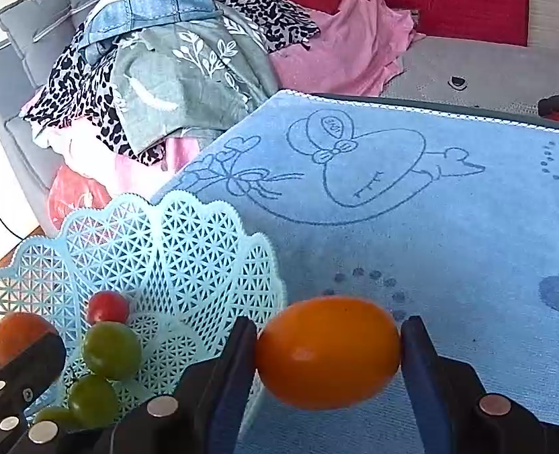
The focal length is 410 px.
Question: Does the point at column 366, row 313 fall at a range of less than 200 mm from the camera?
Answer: yes

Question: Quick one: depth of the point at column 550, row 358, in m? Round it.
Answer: 0.18 m

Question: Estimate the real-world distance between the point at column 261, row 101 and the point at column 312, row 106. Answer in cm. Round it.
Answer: 48 cm

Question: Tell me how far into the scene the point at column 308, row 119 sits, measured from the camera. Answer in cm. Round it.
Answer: 43 cm

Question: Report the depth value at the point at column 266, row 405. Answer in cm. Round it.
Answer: 20 cm

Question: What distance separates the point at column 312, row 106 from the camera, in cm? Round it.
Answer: 47 cm

